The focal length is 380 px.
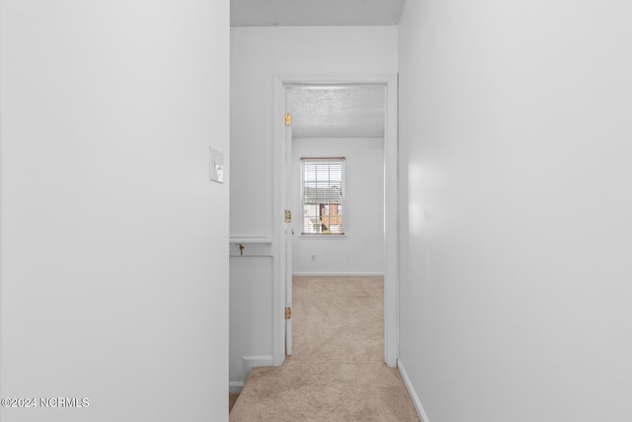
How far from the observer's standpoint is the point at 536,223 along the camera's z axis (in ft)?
2.98

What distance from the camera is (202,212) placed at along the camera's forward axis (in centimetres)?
129

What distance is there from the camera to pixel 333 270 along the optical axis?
699 centimetres

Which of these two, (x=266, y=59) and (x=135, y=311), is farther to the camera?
(x=266, y=59)

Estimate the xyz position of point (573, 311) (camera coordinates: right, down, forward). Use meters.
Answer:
(0.53, 0.21, 0.78)

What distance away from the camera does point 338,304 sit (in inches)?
186

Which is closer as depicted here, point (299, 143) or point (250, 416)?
point (250, 416)

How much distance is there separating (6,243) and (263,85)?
8.03 ft

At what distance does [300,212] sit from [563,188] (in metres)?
6.26

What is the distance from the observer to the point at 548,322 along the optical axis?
2.84 ft

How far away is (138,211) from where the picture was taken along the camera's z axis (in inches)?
34.5

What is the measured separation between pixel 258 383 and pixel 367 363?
2.66ft

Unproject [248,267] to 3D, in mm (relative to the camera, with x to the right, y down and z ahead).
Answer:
(-491, 409, 2777)

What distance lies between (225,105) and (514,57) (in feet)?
3.35

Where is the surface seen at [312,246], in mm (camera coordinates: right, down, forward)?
(-63, 649, 6988)

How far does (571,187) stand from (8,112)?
989 mm

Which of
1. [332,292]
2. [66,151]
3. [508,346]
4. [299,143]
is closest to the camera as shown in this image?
[66,151]

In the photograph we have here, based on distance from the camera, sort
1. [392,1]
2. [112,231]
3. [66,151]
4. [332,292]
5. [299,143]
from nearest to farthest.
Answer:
[66,151], [112,231], [392,1], [332,292], [299,143]

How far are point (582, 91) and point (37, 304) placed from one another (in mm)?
1038

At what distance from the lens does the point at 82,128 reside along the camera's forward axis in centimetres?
68

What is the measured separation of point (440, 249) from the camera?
170 centimetres

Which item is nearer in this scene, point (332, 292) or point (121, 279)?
point (121, 279)

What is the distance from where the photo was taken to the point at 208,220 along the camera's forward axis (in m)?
1.34
